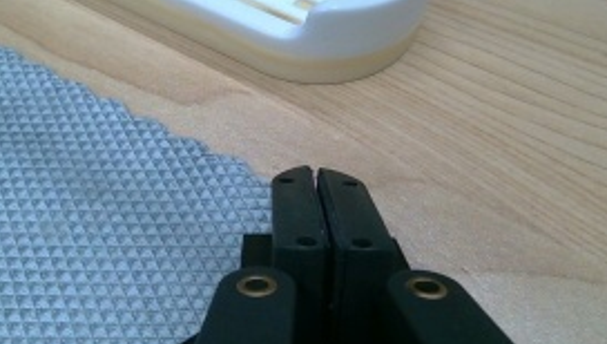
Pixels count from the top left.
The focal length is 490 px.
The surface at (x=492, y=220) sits 12 cm from the camera.
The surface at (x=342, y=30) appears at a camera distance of 12 cm.
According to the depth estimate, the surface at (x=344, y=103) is 14 cm from the camera.
